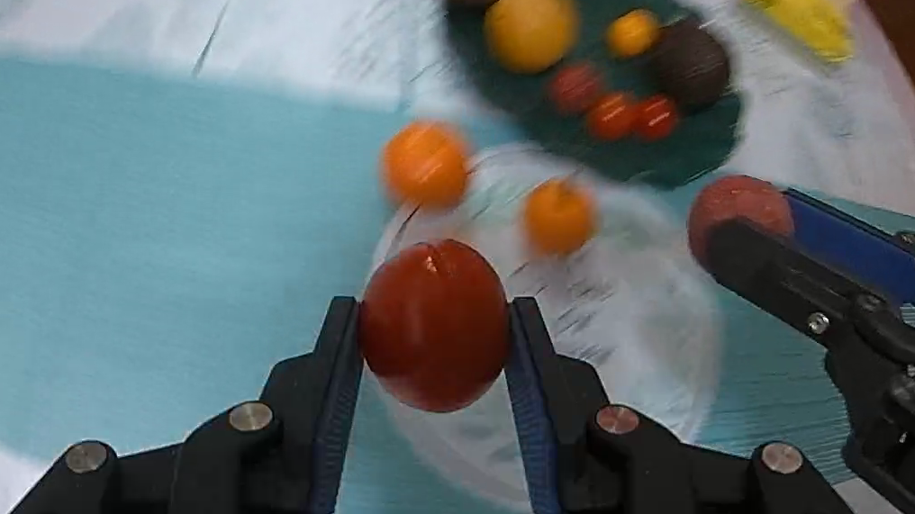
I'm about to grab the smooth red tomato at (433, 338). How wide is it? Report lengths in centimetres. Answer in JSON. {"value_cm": 3.0}
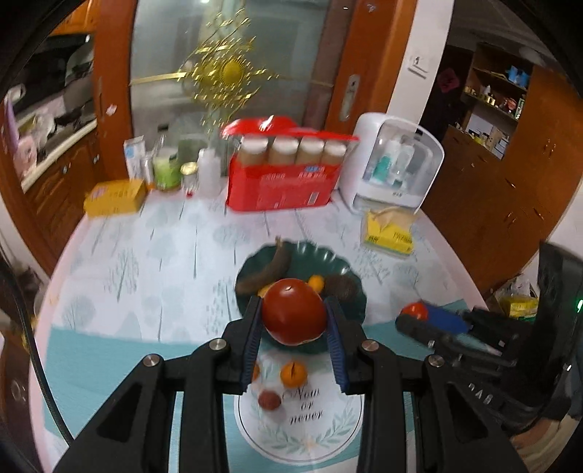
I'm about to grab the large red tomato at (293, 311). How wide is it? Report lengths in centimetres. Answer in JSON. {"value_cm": 3.1}
